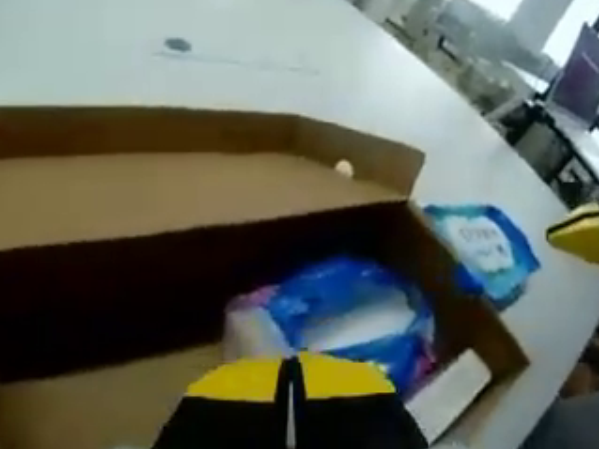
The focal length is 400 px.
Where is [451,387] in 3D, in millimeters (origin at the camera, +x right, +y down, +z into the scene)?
(92, 101, 215)

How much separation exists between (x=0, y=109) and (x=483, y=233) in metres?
0.468

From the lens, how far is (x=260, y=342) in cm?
21.2

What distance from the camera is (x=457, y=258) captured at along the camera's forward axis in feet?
0.853

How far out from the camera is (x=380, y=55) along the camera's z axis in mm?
831

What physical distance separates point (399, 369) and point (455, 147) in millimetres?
522

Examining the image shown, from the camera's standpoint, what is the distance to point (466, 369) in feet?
0.754

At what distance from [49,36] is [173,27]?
0.644ft

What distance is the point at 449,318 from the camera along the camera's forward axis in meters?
0.261

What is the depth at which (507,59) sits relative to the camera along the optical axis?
388.3 cm

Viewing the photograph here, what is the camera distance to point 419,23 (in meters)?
4.268

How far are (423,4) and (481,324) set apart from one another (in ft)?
16.358

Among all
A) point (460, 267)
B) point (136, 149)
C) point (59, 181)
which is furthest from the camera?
point (136, 149)

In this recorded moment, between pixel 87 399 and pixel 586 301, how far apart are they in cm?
64.8

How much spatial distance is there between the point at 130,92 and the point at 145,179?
18.6 centimetres

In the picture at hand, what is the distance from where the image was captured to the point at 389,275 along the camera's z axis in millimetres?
280

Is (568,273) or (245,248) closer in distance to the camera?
(245,248)

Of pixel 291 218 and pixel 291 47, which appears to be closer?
pixel 291 218

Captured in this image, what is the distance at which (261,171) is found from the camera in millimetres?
305

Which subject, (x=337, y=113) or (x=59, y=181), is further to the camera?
(x=337, y=113)

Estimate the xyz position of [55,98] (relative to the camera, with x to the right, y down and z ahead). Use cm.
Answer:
(-24.1, -11.7, 32.2)

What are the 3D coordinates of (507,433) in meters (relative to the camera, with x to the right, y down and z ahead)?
(0.185, 0.193, 0.285)

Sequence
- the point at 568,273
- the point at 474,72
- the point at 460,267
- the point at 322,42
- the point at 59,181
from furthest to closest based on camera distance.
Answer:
the point at 474,72
the point at 322,42
the point at 568,273
the point at 460,267
the point at 59,181
